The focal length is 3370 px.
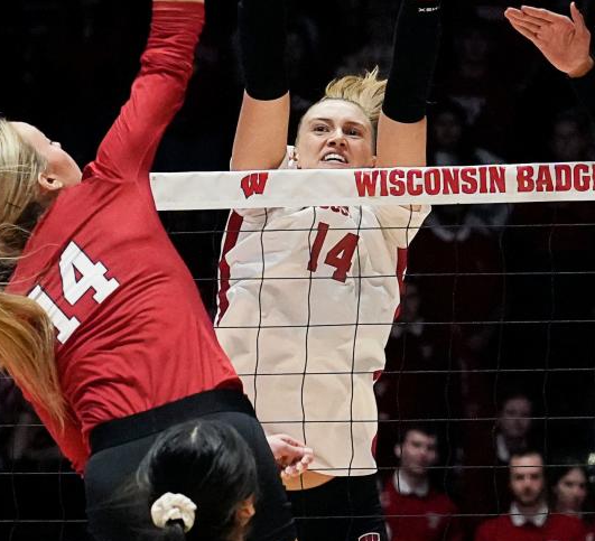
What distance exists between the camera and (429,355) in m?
17.8

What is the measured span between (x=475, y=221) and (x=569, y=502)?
10.4ft

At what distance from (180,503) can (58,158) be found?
7.30ft

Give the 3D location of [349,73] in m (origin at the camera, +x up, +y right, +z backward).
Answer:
(1.13, 0.29, -19.24)

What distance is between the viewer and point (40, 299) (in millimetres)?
7643

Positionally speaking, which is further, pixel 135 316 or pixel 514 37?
pixel 514 37

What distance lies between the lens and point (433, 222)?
18206 mm

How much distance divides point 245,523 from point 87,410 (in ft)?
4.52

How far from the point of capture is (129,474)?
23.5ft

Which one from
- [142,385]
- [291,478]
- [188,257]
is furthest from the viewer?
[188,257]

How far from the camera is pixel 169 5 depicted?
308 inches

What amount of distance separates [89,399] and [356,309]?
2534mm

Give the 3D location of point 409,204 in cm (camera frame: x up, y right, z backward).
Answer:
(19, 31, -946)

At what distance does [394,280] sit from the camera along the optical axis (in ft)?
32.8

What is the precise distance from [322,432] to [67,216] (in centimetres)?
218

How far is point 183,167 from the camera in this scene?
19.3 meters

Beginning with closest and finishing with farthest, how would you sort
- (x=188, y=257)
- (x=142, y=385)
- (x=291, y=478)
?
(x=142, y=385), (x=291, y=478), (x=188, y=257)

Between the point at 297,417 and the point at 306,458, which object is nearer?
the point at 306,458

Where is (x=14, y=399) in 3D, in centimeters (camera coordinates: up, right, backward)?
(-67, -147, -1748)

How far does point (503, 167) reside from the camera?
9.45 metres

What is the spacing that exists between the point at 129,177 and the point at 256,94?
6.60ft

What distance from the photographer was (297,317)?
9832 millimetres
